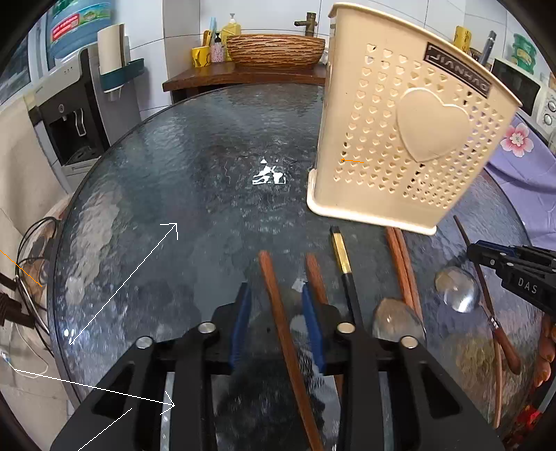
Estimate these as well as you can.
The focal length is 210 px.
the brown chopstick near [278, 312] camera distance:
12.4 centimetres
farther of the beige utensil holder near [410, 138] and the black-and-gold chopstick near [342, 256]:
The black-and-gold chopstick
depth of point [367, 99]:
9.3 centimetres
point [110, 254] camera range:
14.0 centimetres
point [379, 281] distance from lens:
14.1 centimetres
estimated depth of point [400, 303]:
12.6 centimetres
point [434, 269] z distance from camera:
14.8 centimetres
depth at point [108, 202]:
17.6 centimetres
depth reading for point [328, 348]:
6.7 centimetres
